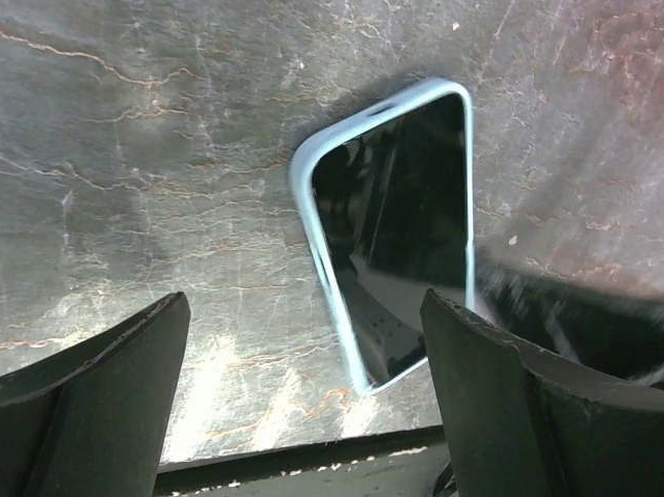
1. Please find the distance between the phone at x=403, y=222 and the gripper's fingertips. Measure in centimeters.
7 cm
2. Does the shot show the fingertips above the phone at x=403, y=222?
no
